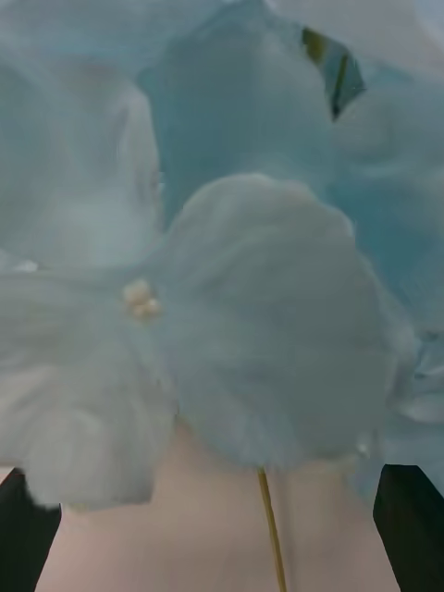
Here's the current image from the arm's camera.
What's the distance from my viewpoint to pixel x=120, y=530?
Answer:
5.7 inches
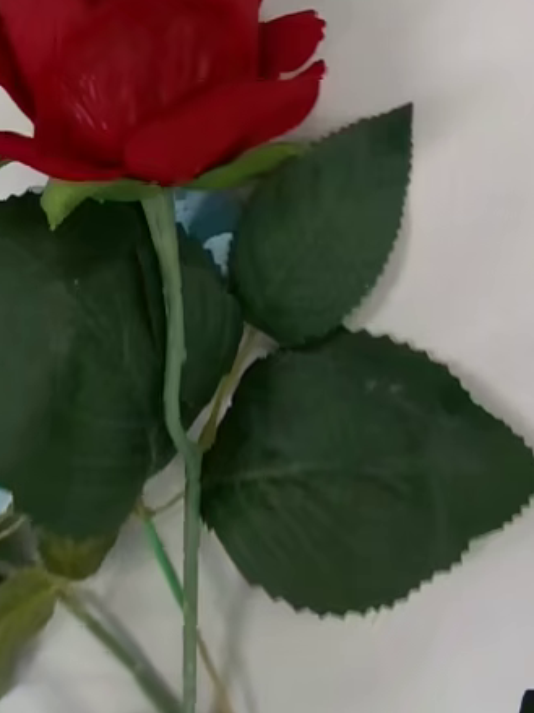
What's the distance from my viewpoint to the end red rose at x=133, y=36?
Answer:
5.0 inches
